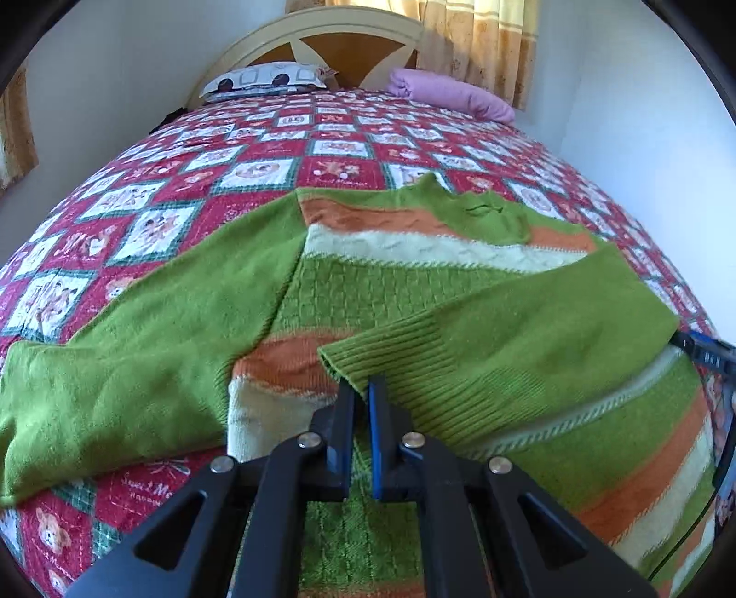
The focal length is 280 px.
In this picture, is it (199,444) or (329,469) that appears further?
(199,444)

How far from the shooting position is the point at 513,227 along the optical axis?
23.9cm

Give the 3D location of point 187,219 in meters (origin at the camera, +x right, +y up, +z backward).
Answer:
(-0.159, 0.089, -0.216)

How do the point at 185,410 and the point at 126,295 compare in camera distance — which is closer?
the point at 185,410

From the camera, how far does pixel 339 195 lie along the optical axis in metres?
0.221

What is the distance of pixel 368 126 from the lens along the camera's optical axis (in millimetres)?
480

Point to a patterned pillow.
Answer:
(267, 80)

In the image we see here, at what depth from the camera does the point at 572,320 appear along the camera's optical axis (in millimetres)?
159

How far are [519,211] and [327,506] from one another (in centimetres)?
32.7

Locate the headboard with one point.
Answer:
(318, 32)

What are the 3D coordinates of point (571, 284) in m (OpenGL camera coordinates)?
(0.182, 0.027, -0.191)

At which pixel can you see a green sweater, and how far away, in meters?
[391, 294], 0.161 meters

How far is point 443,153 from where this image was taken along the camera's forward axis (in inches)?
15.66

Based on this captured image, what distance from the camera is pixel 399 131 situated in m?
0.473

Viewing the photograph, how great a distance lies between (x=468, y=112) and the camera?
883 millimetres

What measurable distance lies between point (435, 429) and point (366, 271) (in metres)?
0.100

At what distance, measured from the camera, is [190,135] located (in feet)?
1.530

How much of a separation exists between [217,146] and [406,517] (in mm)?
523

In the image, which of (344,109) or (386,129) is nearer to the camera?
(386,129)

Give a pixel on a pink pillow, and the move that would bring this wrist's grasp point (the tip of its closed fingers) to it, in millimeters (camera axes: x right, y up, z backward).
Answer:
(451,94), offset (375, 933, -707)

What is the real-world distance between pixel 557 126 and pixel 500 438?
7.496 feet
